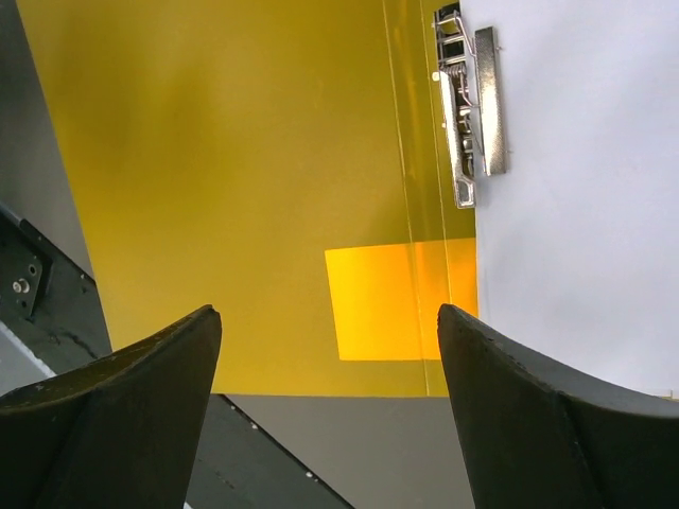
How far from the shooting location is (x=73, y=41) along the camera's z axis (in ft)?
0.88

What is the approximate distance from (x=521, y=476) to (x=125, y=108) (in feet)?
1.00

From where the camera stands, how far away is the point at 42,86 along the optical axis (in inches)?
11.12

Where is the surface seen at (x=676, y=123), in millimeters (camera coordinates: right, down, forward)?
(145, -58, 176)

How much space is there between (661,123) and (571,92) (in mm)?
39

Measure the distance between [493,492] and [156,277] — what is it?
0.889ft

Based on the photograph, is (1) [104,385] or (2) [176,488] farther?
(2) [176,488]

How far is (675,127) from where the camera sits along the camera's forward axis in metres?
0.18

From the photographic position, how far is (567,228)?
0.20 metres

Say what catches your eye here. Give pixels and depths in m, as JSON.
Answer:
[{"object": "files", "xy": [578, 170], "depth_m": 0.194}, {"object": "open folder", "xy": [212, 159], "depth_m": 0.268}]

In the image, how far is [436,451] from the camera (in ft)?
0.84

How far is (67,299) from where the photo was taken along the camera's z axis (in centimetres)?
36.1

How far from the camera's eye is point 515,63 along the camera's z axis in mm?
195

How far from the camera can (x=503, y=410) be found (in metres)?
0.09

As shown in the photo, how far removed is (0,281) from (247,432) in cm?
28.3

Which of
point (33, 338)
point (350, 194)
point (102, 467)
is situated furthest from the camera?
point (33, 338)

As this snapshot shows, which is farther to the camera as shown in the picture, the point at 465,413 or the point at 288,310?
the point at 288,310

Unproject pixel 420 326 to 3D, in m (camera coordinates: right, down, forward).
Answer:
(0.047, 0.039, 0.241)
